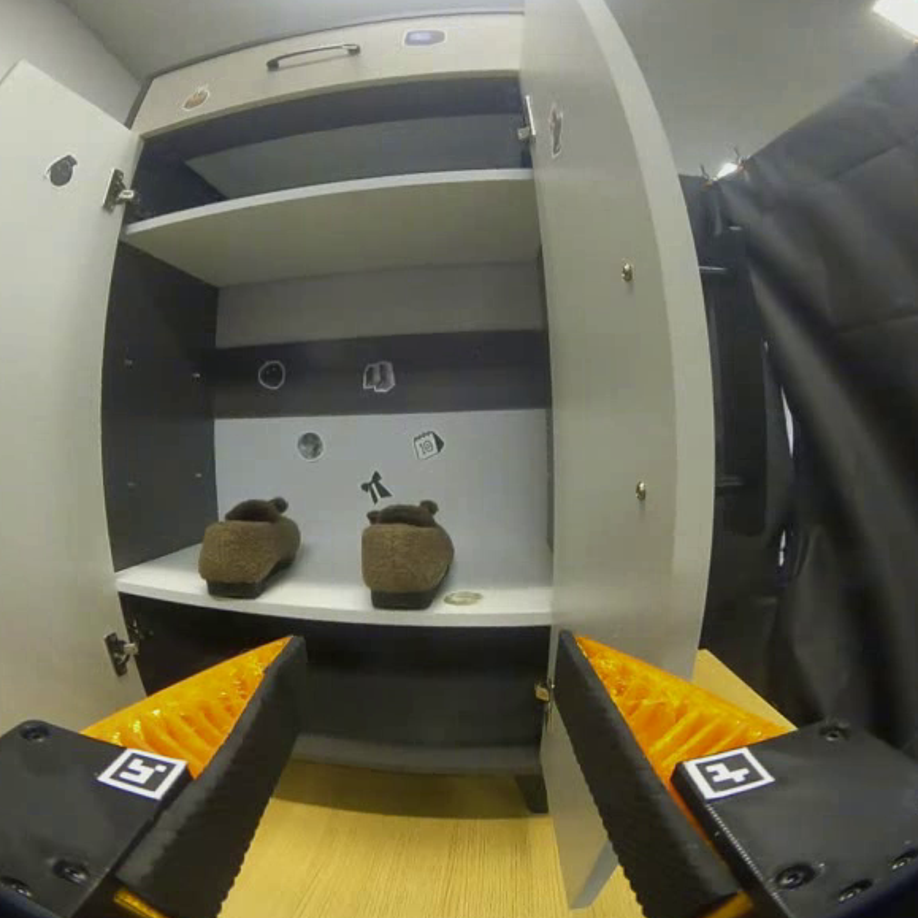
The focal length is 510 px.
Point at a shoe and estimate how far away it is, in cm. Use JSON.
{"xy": [408, 546], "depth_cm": 42.5}
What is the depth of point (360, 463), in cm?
70.5
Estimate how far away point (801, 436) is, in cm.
96.6
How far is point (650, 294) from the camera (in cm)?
16.7
